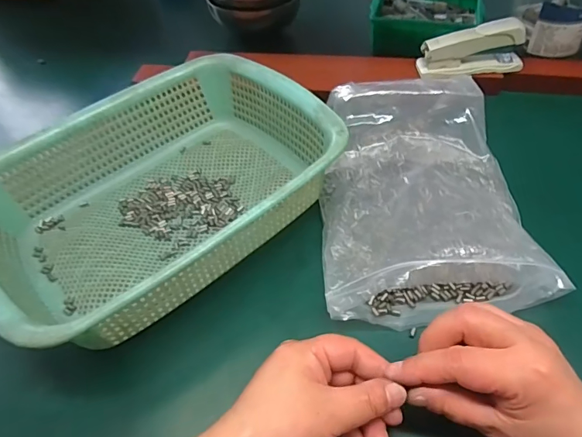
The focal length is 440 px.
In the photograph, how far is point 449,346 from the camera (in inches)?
10.03

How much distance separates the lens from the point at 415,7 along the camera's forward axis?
1.980 feet

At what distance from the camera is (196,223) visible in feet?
1.425

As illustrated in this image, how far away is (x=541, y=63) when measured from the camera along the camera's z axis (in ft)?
1.821

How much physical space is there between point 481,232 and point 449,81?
0.166m

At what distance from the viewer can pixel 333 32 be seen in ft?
4.672

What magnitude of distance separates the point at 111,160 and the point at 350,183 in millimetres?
250

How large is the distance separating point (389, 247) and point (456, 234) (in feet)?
0.205

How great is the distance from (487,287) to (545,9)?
1.214 ft

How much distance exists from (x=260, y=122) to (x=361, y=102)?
0.112 m

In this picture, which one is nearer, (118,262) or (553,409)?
(553,409)

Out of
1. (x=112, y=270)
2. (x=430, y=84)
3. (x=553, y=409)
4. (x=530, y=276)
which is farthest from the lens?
(x=430, y=84)

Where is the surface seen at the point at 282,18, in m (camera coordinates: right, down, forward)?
(-0.011, -0.295, 0.658)

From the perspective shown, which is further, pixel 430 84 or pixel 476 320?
pixel 430 84

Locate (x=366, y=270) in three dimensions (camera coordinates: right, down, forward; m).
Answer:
(0.064, 0.044, 0.372)

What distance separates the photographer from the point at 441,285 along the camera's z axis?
36.2cm

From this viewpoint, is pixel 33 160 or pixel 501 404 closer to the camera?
pixel 501 404

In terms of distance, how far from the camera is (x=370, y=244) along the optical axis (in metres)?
0.391

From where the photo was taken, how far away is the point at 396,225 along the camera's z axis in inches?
15.89

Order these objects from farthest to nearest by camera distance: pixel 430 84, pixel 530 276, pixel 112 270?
pixel 430 84 → pixel 112 270 → pixel 530 276

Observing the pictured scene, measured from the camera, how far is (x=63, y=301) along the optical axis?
0.381m

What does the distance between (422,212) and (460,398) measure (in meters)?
0.193

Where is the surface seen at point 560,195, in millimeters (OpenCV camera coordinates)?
(417, -35, 656)
